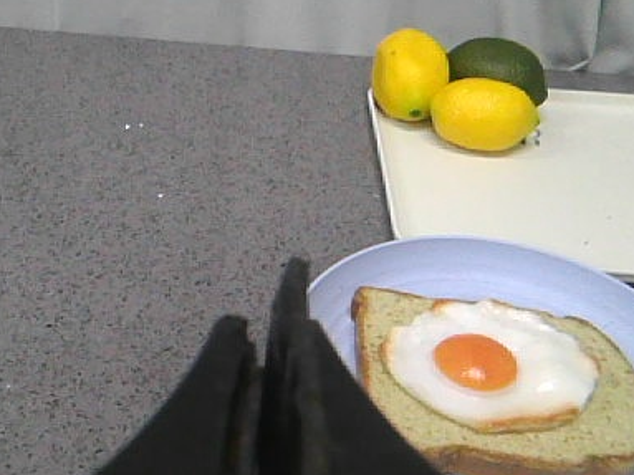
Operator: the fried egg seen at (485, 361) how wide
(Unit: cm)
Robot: Something like 9.0 centimetres.
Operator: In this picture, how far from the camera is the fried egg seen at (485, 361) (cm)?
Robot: I'd say 40.0 centimetres.
